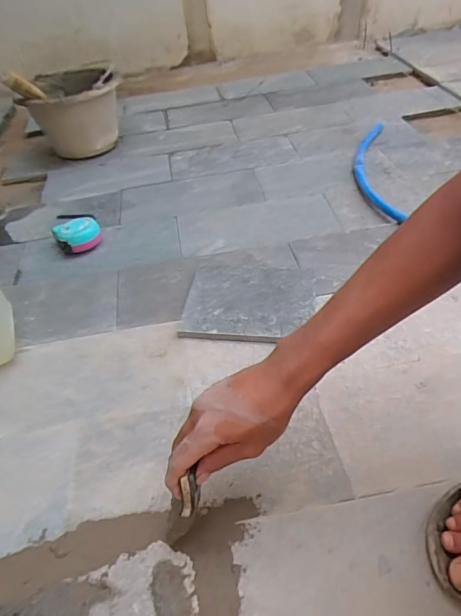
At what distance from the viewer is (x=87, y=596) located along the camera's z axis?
1.358ft

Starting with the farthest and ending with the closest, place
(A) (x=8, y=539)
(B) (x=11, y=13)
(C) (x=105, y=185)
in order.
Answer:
(B) (x=11, y=13) → (C) (x=105, y=185) → (A) (x=8, y=539)

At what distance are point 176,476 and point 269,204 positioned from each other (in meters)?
0.62

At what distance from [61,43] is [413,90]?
3.781ft

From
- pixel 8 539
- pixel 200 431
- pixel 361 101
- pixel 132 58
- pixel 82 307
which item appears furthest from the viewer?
pixel 132 58

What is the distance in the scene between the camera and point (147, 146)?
3.742 feet

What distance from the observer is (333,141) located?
1050 millimetres

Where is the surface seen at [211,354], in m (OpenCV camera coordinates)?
(-0.026, 0.064, 0.612)

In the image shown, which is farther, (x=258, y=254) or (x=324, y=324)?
(x=258, y=254)

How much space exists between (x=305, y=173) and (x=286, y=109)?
0.35 metres

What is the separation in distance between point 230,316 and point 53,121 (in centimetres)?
72.7

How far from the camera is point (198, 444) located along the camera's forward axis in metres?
0.36

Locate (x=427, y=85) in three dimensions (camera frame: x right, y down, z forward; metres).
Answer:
(0.559, -0.631, 1.252)

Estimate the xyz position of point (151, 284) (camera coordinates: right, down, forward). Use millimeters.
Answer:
(-130, -39, 725)

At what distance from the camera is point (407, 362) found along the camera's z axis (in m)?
0.57

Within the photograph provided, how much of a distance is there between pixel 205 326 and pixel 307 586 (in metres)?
0.34

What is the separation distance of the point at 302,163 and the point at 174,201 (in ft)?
1.01

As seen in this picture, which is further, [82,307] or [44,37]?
[44,37]

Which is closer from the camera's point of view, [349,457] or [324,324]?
[324,324]

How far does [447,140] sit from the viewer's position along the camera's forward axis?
3.327 ft

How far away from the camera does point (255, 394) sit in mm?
366

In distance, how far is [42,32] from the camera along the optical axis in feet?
4.86

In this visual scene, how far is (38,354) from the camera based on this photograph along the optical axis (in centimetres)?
64.0
